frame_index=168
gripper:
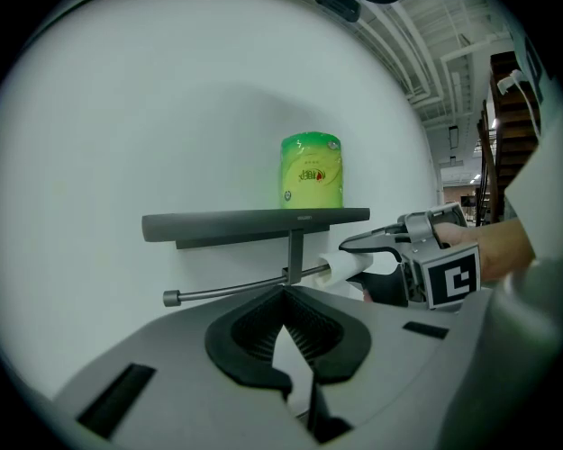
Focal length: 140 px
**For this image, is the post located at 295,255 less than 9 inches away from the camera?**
yep

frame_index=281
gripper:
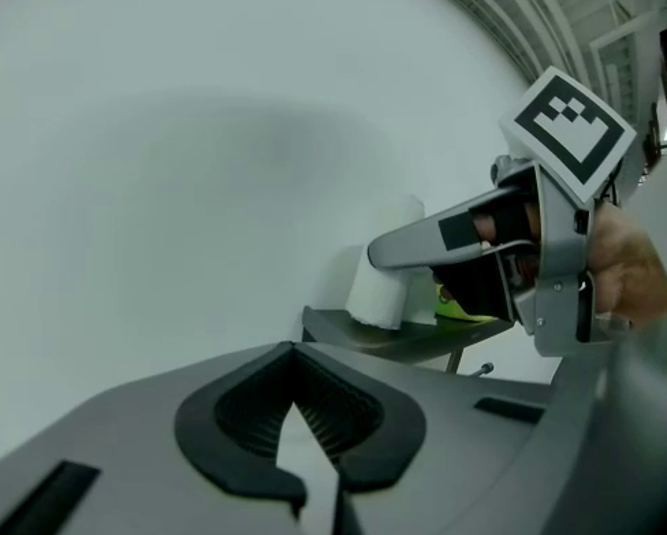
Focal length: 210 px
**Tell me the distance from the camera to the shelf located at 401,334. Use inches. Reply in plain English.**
The photo places the shelf located at 401,334 at a depth of 5.9 inches.

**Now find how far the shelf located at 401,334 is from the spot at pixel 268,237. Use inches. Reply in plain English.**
Going straight from the spot at pixel 268,237 to the shelf located at 401,334 covers 5.4 inches.

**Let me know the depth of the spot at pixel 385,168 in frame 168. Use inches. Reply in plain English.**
Looking through the camera, the spot at pixel 385,168 in frame 168 is about 14.8 inches away.

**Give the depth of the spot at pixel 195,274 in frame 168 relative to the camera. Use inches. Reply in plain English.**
The spot at pixel 195,274 in frame 168 is at a depth of 6.7 inches.

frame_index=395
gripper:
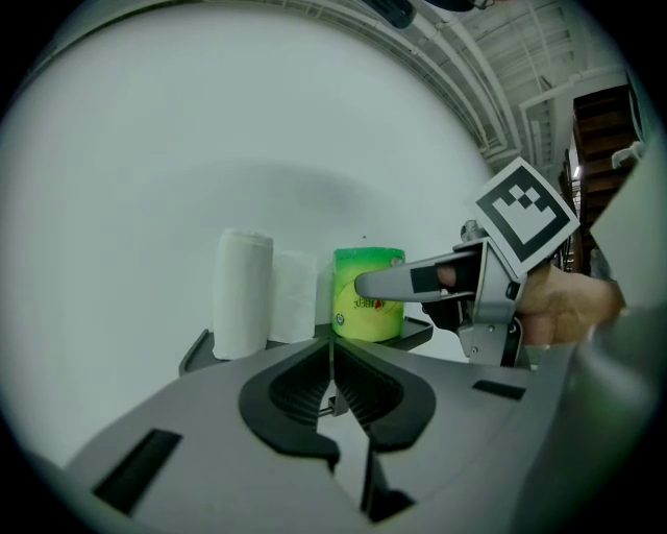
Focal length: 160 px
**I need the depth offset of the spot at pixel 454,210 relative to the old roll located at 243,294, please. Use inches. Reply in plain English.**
Seen from the camera, the spot at pixel 454,210 lies further off than the old roll located at 243,294 by about 11.7 inches.

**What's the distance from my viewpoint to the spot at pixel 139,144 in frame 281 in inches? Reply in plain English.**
The spot at pixel 139,144 in frame 281 lies at roughly 4.6 inches from the camera.

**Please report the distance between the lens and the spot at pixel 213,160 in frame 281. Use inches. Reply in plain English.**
As far as I can tell, the spot at pixel 213,160 in frame 281 is 6.0 inches from the camera.

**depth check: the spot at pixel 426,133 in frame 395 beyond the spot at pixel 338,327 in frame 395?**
yep

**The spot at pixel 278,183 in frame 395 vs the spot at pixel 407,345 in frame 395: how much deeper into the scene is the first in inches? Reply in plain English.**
The depth of the spot at pixel 278,183 in frame 395 exceeds that of the spot at pixel 407,345 in frame 395 by 1.1 inches.

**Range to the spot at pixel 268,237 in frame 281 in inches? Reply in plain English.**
The spot at pixel 268,237 in frame 281 appears at a camera distance of 7.1 inches.

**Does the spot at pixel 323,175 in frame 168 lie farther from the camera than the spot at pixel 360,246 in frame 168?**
nope

